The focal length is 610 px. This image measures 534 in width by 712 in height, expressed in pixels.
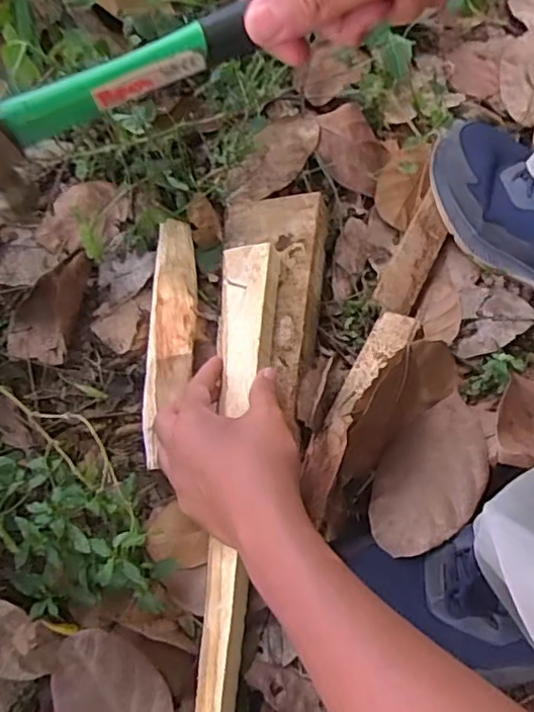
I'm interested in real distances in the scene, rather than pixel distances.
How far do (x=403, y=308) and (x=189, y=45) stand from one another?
32.5cm

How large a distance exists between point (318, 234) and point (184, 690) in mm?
361

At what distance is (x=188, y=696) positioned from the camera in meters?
0.414

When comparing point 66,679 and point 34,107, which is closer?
point 34,107

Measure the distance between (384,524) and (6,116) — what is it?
0.333 metres

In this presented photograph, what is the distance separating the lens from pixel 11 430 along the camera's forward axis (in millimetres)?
473

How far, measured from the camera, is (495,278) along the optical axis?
55.3 centimetres

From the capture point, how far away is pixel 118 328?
20.24 inches

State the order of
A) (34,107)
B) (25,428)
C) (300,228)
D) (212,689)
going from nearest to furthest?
(34,107)
(212,689)
(25,428)
(300,228)

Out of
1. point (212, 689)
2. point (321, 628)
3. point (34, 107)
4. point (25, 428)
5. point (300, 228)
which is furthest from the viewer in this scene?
point (300, 228)

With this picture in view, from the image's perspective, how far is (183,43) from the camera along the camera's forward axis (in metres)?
0.254

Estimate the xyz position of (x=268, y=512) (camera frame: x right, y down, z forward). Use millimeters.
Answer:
(1, 88, 344)

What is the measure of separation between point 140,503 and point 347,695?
25.2 cm

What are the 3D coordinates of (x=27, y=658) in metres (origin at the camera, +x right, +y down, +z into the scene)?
(-0.158, 0.200, 0.409)

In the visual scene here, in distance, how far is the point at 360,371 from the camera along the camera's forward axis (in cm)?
48.4

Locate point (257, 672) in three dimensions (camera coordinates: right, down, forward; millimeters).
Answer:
(-6, 207, 403)

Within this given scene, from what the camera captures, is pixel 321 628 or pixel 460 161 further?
pixel 460 161

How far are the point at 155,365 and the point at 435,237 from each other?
0.278 meters

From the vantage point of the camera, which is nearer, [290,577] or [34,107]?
[34,107]

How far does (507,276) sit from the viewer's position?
1.804ft

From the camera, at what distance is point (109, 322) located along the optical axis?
0.517 meters

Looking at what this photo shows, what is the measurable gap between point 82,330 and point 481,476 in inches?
13.16

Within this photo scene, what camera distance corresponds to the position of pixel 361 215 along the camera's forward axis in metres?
0.569
